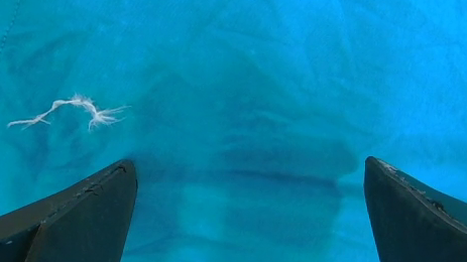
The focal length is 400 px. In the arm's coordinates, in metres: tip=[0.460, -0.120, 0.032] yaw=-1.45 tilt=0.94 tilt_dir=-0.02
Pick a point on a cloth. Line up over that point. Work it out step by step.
Cloth: at (285, 29)
Spot straight below the gripper: (243, 167)
Error right in the picture ≈ 0.018 m
Error up in the picture ≈ 0.056 m
Picture right, in the arm's axes = (cos(yaw), sin(yaw)) = (cos(-1.45), sin(-1.45)) = (0.121, -0.993)
Picture up, in the arm's axes = (-sin(yaw), cos(yaw)) = (0.993, 0.121)
Move = error right * picture right + error up * picture up = 0.018 * (0.121, -0.993) + 0.056 * (0.993, 0.121) = (0.058, -0.011) m
Target = tip + move = (0.460, -0.120) + (0.058, -0.011) = (0.518, -0.131) m
Length of the move = sqrt(0.058^2 + (-0.011)^2) = 0.059 m
Lined up already (within 0.02 m)? 0.059 >= 0.02, so no
